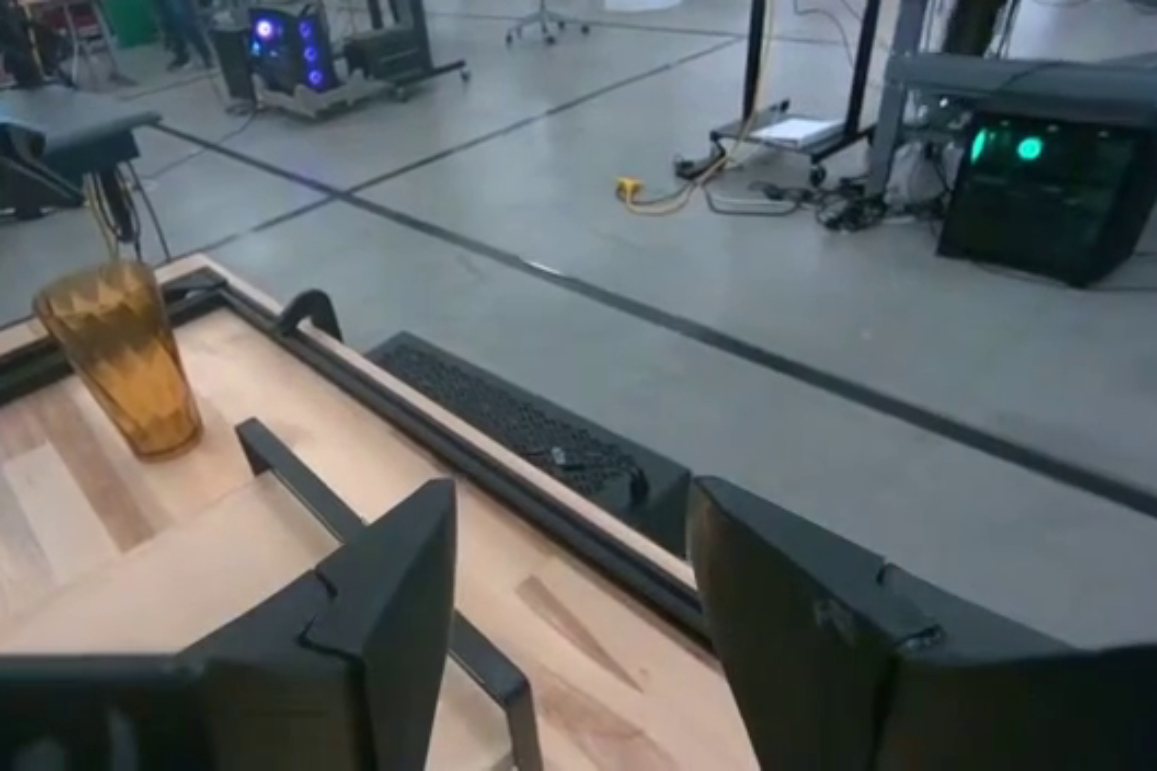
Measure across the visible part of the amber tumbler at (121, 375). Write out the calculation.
Actual size ≈ 16.4 cm
Edges: (87, 272), (149, 459)
Apparent size = √((149 - 87)² + (459 - 272)²) = 197 px
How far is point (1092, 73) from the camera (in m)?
2.144
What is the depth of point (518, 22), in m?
5.551
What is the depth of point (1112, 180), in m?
2.067
